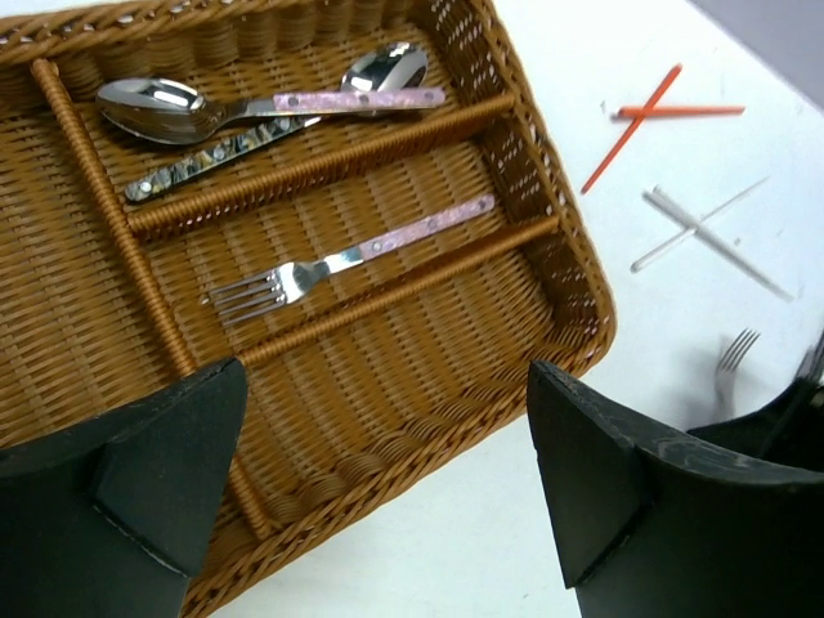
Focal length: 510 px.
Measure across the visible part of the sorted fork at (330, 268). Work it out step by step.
True size ≈ 20.7 cm
Edges: (218, 309), (492, 209)
Size in pixels = √((492 − 218)² + (309 − 209)²) = 292 px
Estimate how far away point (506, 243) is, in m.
0.323
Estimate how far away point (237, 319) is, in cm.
31.1
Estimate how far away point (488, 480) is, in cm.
37.6
